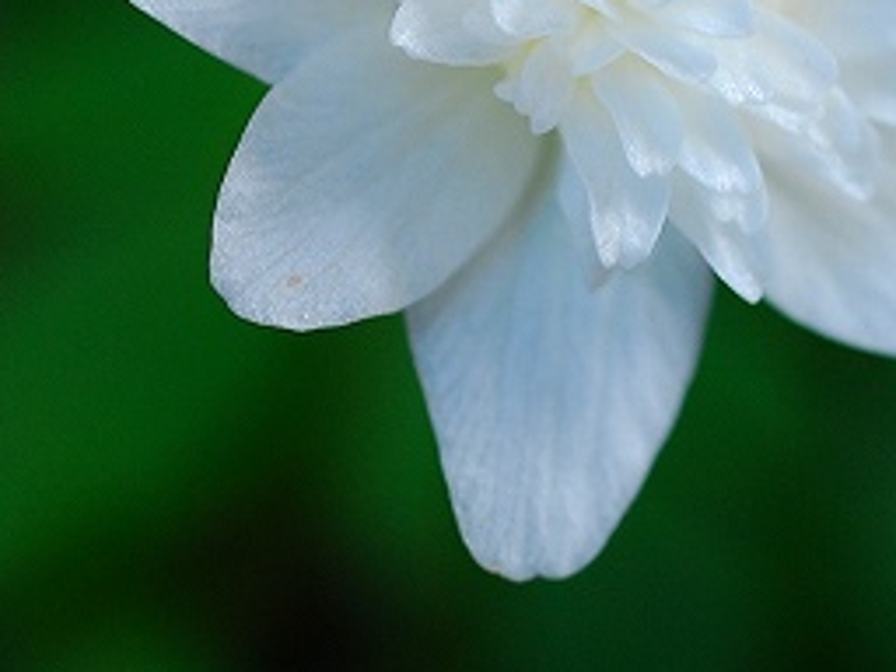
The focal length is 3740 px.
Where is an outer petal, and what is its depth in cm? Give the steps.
Position in the image: (554, 386)
Opposite edges: (505, 575), (551, 183)
Size in the image = sqrt((551 - 505)^2 + (575 - 183)^2) = 395 px
True size: about 1.1 cm
Depth = focal length * true size / size in the image = 3740 * 1.1 / 395 = 10.4 cm
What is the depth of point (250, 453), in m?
0.146
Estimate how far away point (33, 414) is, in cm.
14.4
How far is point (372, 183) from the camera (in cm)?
10.3
